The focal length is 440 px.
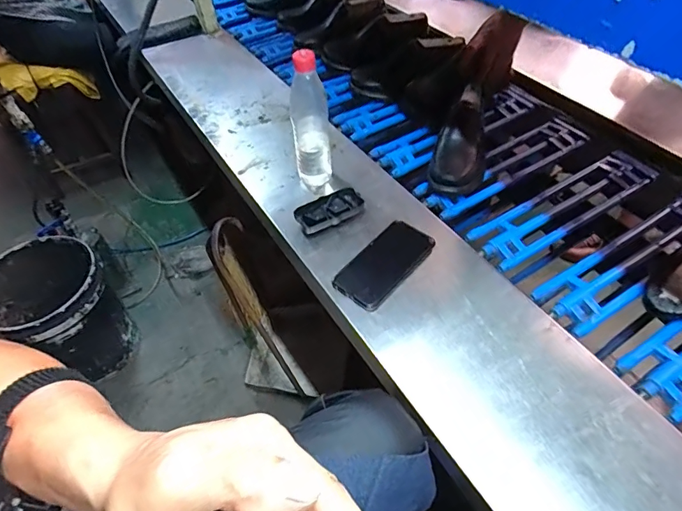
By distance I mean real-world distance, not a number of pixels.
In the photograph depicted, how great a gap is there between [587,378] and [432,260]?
0.252m

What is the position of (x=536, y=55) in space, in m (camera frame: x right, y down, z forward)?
(0.546, -0.559, 1.244)

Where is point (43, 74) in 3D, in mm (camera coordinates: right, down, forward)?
(-1074, -654, 1564)

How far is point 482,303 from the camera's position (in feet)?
2.032

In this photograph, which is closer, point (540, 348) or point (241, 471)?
point (241, 471)

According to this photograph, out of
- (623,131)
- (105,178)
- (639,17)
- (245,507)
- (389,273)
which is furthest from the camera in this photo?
(105,178)

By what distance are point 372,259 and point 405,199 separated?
15.4 cm

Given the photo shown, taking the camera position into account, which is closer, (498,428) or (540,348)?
(498,428)

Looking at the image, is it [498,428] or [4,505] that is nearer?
[4,505]

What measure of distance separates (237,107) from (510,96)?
0.625m

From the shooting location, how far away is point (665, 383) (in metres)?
0.571

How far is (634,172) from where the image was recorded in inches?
33.35

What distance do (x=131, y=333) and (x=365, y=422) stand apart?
3.678 feet

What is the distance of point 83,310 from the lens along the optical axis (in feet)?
3.698

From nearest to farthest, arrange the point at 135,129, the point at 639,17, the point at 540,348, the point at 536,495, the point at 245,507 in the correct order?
the point at 245,507 < the point at 639,17 < the point at 536,495 < the point at 540,348 < the point at 135,129

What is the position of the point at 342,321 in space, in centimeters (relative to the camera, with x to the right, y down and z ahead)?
(0.2, 9.3, 61.3)

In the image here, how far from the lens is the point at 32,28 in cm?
158.3

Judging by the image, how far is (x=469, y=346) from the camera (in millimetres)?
575

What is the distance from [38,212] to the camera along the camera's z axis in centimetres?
132.9

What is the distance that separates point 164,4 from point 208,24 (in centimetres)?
15.3

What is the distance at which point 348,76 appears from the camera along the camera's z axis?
1078 millimetres

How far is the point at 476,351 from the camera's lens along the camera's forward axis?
0.571 m

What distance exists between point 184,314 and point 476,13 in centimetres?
139.4
